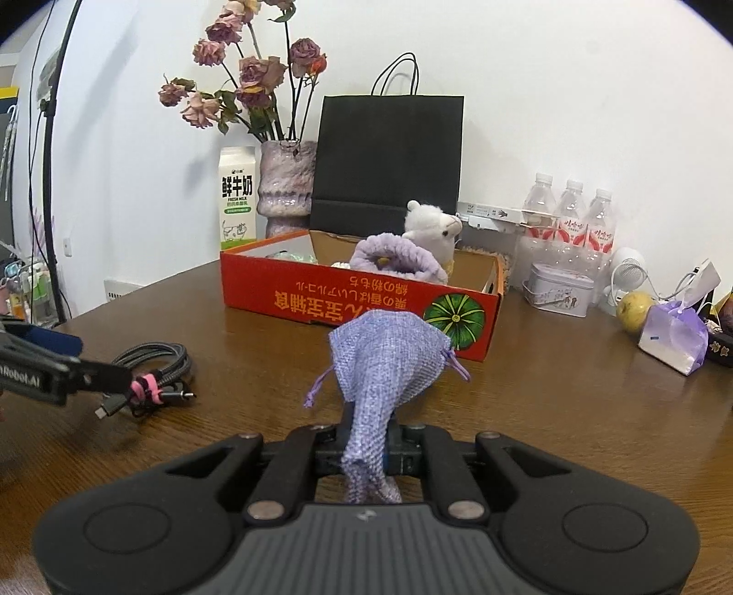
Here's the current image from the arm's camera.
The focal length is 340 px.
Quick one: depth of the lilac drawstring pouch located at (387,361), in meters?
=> about 0.135m
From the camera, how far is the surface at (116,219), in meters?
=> about 0.911m
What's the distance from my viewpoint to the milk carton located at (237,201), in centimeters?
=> about 58.2cm
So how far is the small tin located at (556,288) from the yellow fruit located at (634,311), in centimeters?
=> about 14.1cm
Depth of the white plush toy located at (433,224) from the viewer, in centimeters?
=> about 35.0cm
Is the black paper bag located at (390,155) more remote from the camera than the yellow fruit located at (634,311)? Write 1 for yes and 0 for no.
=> 1
